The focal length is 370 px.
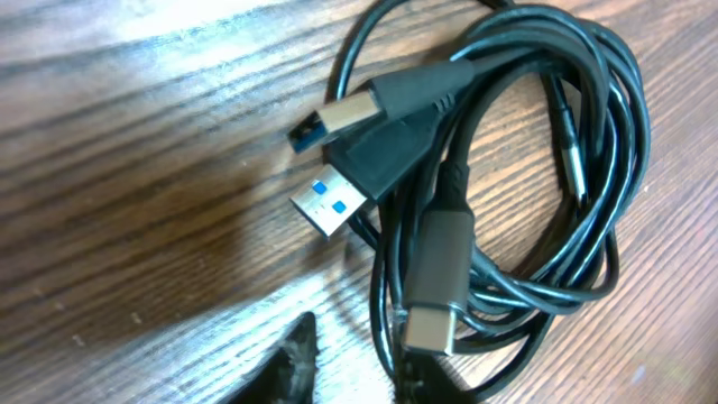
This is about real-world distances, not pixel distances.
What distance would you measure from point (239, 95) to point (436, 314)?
73 millimetres

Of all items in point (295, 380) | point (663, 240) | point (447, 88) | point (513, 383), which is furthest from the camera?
point (663, 240)

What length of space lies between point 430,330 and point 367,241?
0.054 metres

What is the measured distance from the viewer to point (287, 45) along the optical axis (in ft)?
0.326

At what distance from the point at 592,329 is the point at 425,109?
17.2cm

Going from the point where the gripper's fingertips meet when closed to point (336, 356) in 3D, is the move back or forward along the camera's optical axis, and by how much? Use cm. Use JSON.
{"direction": "forward", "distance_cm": 2.8}

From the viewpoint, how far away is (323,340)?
0.120 metres

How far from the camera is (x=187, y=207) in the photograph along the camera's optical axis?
9.5 cm

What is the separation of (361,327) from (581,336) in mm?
132

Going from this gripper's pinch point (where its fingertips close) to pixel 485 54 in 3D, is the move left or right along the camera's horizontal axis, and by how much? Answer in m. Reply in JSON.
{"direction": "right", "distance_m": 0.040}

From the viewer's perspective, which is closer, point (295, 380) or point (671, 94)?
point (295, 380)

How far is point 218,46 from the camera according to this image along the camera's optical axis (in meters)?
0.092

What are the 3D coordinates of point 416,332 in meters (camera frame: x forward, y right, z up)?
(0.067, 0.010, -0.024)

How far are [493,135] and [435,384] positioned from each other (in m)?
0.102

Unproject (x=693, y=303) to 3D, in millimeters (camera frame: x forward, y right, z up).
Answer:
(238, 220, -67)

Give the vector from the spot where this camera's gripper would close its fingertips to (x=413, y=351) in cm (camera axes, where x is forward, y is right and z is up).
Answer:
(-2.5, 1.1, 0.5)

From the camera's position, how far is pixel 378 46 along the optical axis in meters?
0.111

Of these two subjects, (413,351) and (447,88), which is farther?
(447,88)

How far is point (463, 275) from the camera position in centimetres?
6.9

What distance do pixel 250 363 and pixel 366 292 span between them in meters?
0.042

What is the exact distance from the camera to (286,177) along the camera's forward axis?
0.347 feet

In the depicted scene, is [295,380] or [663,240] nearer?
[295,380]

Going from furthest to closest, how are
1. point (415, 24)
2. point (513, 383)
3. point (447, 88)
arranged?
point (513, 383)
point (415, 24)
point (447, 88)

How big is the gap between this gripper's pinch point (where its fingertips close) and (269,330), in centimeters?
3.2

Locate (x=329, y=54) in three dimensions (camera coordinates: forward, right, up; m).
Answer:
(0.105, -0.009, 0.043)

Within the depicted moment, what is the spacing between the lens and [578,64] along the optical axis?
11.9cm

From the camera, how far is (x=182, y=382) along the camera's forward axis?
103 millimetres
